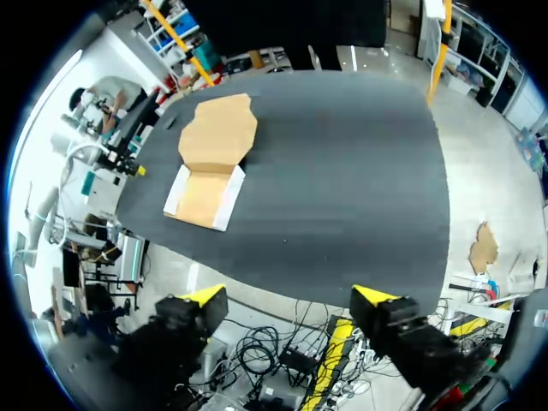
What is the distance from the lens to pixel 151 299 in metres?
1.30

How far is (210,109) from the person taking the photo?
38.0 cm

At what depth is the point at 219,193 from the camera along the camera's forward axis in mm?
412

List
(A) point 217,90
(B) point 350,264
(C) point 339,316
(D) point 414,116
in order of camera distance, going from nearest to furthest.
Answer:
(B) point 350,264
(D) point 414,116
(A) point 217,90
(C) point 339,316

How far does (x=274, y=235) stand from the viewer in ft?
1.16

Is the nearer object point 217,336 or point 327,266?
point 327,266

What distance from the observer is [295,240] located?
341mm

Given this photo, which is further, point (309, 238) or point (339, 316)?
point (339, 316)

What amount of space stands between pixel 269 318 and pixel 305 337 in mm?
237

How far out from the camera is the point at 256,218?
372 mm

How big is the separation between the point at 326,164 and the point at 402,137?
8.57 inches

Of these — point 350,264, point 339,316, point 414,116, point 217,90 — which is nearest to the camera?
point 350,264

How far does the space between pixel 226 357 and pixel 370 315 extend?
1.23 metres

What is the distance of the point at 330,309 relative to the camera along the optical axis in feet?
3.03

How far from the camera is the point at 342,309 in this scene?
0.91 m

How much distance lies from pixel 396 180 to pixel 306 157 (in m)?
0.20

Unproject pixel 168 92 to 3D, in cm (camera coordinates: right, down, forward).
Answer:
(-230.1, -246.4, 225.3)

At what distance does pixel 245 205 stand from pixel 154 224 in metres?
0.34

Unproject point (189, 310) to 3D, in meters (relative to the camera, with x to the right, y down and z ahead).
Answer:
(-0.045, 0.042, 0.067)

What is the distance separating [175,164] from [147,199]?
0.17 metres

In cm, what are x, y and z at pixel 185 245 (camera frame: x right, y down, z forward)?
(-25.8, 6.6, 40.4)

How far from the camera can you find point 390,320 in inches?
2.42

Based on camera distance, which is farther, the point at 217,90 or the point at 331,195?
the point at 217,90
